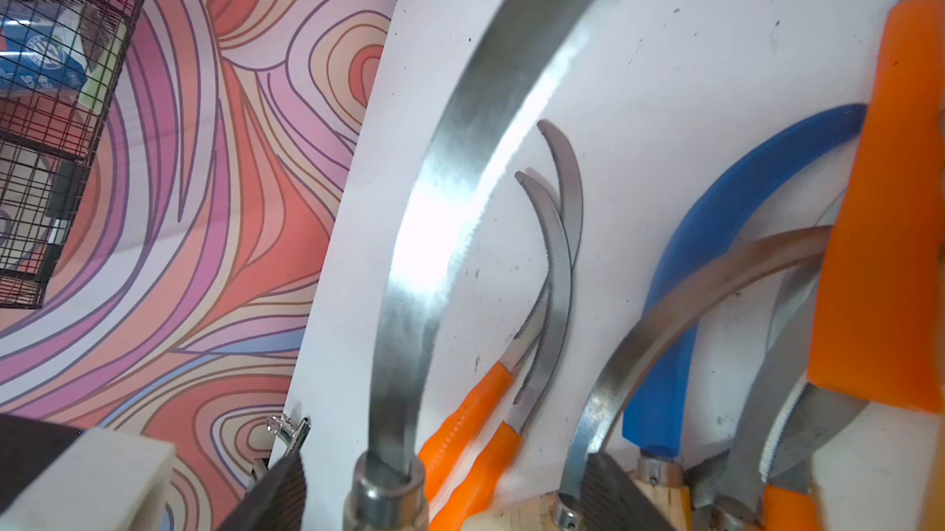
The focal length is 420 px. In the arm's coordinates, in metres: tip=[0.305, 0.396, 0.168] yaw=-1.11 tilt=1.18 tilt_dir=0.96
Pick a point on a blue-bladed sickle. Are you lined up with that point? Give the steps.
Blue-bladed sickle: pixel (713, 224)
Where the gripper would land, going straight down: (450, 478)
Error right in the image ≈ 0.031 m
Error up in the image ≈ 0.099 m
Image right, in the arm's axes = (cos(yaw), sin(yaw)) = (cos(-1.11), sin(-1.11)) = (0.445, -0.896)
Image up, in the arm's axes = (-sin(yaw), cos(yaw)) = (0.896, 0.445)
Move = error right × image right + error up × image up = 0.031 × (0.445, -0.896) + 0.099 × (0.896, 0.445) = (0.102, 0.016) m
Goal = tip + move = (0.305, 0.396) + (0.102, 0.016) = (0.407, 0.412) m
Distance to move = √(0.102² + 0.016²) = 0.103 m
Lined up (within 0.02 m)? 0.103 ≥ 0.02, so no
